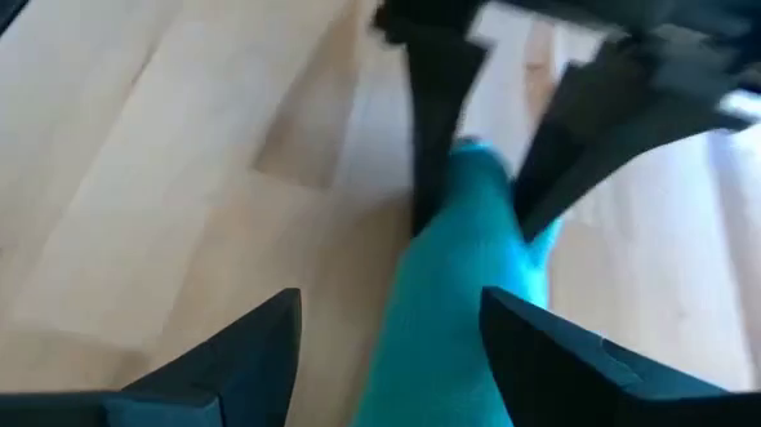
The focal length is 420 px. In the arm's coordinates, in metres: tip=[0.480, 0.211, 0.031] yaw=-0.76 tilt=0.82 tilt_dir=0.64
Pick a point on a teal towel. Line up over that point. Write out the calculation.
Teal towel: pixel (444, 387)
Where the gripper would land: (367, 329)
Error right in the picture ~ 0.014 m
Error up in the picture ~ -0.019 m
Picture right, in the arm's axes = (cos(yaw), sin(yaw)) = (cos(-0.76), sin(-0.76)) = (0.725, -0.689)
Picture up, in the arm's axes = (-sin(yaw), cos(yaw)) = (0.689, 0.725)
Move = error right * picture right + error up * picture up = 0.014 * (0.725, -0.689) + (-0.019) * (0.689, 0.725) = (-0.003, -0.023) m
New position = tip + move = (0.480, 0.211) + (-0.003, -0.023) = (0.477, 0.188) m
Length of the move = sqrt((-0.003)**2 + (-0.023)**2) = 0.023 m
Lined up before the move (within 0.02 m)? 0.023 >= 0.02, so no
